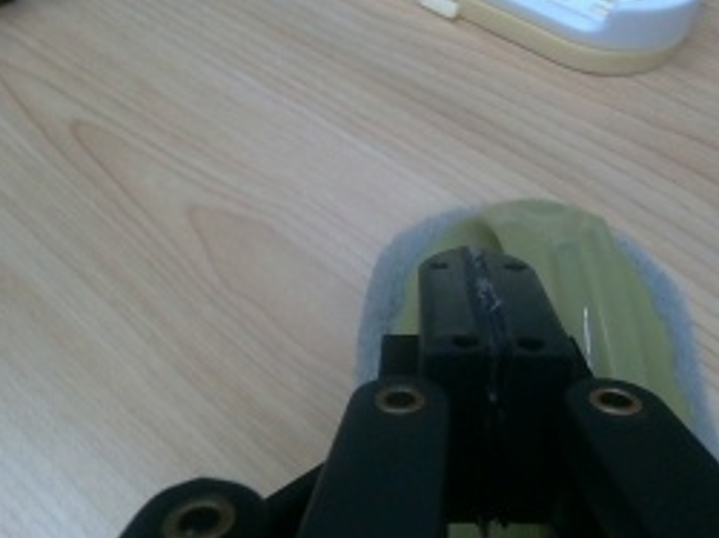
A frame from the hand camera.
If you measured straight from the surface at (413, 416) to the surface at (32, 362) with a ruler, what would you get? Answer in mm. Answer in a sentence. The vector from the surface at (413, 416) to the surface at (32, 362) has a length of 132 millimeters.
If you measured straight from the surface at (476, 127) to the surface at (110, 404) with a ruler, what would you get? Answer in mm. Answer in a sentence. The vector from the surface at (476, 127) to the surface at (110, 404) has a length of 138 millimeters.
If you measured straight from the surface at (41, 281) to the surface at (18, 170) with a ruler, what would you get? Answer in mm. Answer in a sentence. The vector from the surface at (41, 281) to the surface at (18, 170) has a length of 46 millimeters.
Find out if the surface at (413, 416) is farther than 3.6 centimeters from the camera yes
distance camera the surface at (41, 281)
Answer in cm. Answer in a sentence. From the lens, the surface at (41, 281) is about 18 centimeters away.
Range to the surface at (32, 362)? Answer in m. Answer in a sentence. The distance between the lens and the surface at (32, 362) is 0.17 meters.
